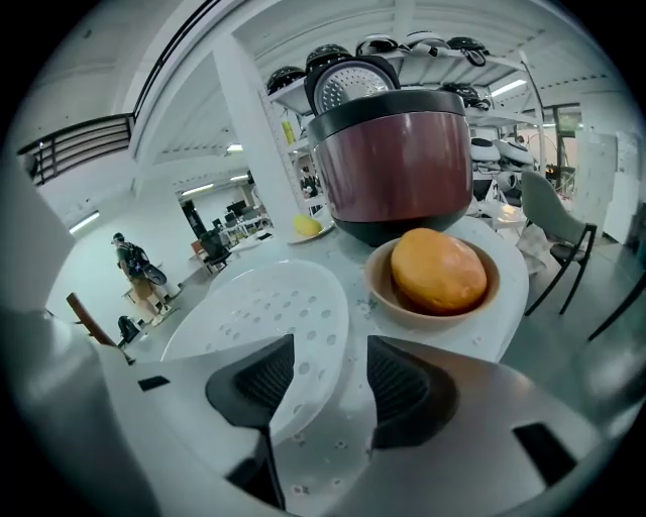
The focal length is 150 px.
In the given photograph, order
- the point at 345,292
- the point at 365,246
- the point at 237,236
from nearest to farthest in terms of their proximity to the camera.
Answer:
the point at 345,292, the point at 365,246, the point at 237,236

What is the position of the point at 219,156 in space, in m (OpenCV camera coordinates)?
(-2.693, -2.723, 2.912)

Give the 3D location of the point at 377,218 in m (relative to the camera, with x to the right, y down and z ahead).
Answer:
(0.059, -0.052, 0.168)

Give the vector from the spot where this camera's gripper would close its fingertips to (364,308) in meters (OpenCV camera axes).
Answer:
(0.049, -0.004, 0.054)

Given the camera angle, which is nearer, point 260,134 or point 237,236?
point 260,134

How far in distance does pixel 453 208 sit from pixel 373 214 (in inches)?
3.66

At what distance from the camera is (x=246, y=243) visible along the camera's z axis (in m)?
1.810

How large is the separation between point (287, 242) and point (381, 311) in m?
0.336

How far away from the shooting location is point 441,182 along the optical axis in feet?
0.403

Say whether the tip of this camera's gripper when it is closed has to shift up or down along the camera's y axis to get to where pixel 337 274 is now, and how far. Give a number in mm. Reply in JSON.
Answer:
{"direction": "up", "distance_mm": 37}

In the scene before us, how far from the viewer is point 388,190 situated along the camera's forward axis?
144 millimetres

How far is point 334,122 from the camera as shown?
12.6 centimetres

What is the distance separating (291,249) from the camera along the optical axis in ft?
1.241

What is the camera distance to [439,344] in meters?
0.114

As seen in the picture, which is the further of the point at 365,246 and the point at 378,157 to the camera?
the point at 365,246

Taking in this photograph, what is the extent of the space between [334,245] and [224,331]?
25.2 cm

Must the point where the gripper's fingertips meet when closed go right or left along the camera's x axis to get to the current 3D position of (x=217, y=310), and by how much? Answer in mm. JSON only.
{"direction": "left", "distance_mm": 166}

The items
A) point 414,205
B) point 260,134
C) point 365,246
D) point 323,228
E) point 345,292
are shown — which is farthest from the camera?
point 260,134

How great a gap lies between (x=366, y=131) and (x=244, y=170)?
7.269 m

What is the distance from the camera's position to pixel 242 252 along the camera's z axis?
178.9 centimetres

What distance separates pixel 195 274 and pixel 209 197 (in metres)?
3.771

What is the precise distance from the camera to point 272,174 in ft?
3.199

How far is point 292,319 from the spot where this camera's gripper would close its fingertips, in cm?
7.5

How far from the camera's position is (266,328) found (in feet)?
0.554

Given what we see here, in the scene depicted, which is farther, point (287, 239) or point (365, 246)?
point (287, 239)

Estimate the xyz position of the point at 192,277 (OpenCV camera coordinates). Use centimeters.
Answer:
(-353.4, 35.3, 326.0)

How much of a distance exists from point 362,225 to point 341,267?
0.080 metres
